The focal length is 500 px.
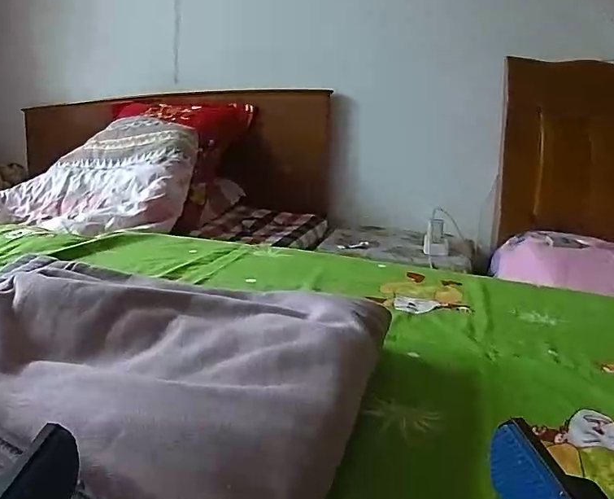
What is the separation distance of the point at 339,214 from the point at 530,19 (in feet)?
3.39

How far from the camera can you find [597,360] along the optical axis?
0.41 meters

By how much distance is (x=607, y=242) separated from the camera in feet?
4.50

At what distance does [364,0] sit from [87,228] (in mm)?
1238

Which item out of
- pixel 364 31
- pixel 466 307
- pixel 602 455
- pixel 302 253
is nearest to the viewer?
pixel 602 455

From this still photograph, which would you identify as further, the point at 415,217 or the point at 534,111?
the point at 415,217

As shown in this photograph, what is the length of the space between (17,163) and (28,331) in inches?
92.52

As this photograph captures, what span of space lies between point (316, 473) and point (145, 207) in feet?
4.08

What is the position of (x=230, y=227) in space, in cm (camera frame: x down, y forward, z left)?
(-7.3, 163.3, 25.0)

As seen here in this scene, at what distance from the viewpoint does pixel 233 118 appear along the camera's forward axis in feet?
5.84

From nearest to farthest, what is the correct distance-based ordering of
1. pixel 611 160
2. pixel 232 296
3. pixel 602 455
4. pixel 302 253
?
pixel 602 455 < pixel 232 296 < pixel 302 253 < pixel 611 160

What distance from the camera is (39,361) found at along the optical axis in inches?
10.06

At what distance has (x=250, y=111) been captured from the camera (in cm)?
181.9

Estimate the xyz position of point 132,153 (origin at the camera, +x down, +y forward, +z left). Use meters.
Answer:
(-0.323, 1.559, 0.571)

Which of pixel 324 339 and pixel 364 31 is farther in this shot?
pixel 364 31

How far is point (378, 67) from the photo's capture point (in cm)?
171.1

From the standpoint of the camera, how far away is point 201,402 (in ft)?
0.73

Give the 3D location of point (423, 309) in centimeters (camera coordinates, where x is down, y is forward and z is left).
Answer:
(6.4, 52.7, -12.6)

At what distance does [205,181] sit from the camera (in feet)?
5.33

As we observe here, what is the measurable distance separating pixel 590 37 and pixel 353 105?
36.68 inches

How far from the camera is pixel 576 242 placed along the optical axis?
1.33 m

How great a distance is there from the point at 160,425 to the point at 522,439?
153mm

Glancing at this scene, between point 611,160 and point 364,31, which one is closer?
point 611,160
